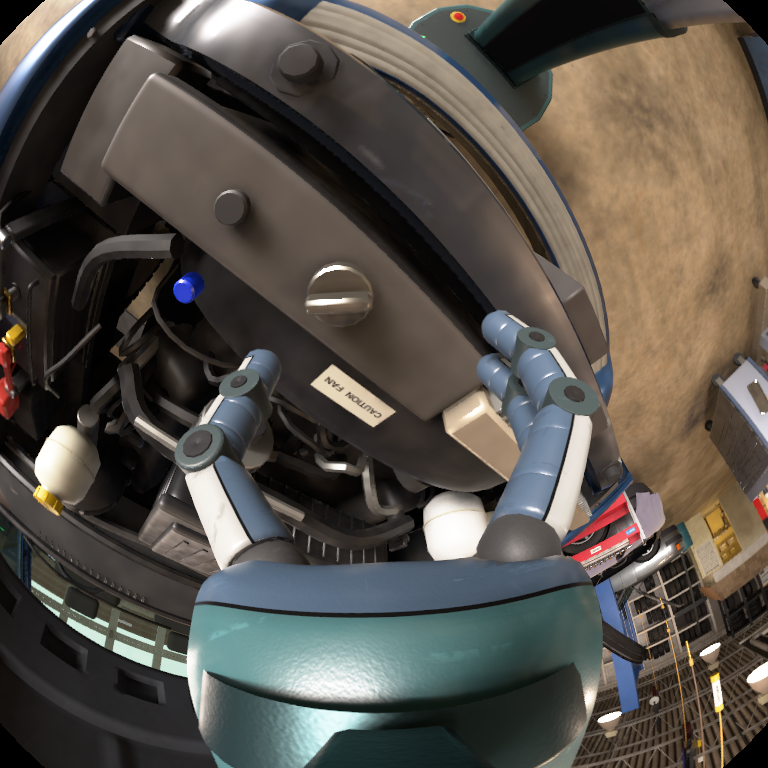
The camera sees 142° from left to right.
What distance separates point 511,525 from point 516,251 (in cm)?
22.4

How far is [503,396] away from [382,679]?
10.1 cm

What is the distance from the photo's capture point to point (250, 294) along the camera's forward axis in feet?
0.916

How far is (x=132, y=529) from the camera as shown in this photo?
565 millimetres

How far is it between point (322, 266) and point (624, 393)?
95.63 inches

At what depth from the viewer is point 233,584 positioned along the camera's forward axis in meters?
0.037

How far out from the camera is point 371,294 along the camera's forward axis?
0.222 m

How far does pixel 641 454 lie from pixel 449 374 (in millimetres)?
3474

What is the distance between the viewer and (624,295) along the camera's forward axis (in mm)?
1320

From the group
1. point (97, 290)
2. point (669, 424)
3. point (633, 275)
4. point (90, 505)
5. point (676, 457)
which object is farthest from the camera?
point (676, 457)

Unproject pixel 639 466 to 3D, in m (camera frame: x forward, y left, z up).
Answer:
(2.569, -2.894, -0.935)

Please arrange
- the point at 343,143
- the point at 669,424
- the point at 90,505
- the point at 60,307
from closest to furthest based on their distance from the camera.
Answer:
the point at 343,143 < the point at 60,307 < the point at 90,505 < the point at 669,424

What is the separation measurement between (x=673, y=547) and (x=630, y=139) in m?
7.136

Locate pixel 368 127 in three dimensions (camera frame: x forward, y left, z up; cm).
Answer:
(15.1, 1.0, 16.6)

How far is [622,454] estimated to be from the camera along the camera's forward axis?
2.345 metres

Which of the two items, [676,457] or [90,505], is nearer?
[90,505]

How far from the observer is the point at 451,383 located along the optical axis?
0.990ft

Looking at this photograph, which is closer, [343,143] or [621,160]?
[343,143]

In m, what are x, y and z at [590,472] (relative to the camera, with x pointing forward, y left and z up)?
(0.474, -0.388, -0.166)

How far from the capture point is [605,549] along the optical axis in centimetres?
173.4

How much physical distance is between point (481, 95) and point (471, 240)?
493 millimetres

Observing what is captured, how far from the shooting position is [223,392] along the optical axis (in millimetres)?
94

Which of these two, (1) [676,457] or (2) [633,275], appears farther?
(1) [676,457]
